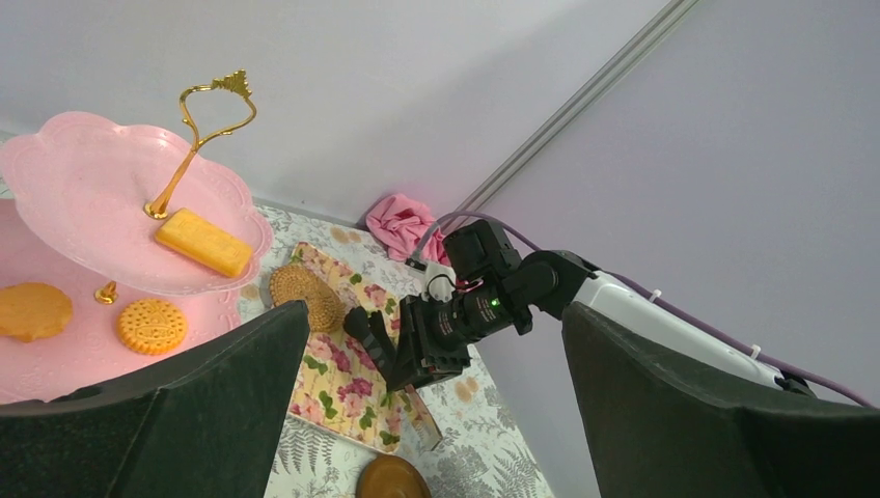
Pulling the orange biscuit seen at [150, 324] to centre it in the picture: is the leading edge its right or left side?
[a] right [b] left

a

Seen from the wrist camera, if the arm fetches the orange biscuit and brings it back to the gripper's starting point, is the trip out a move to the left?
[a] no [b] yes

b

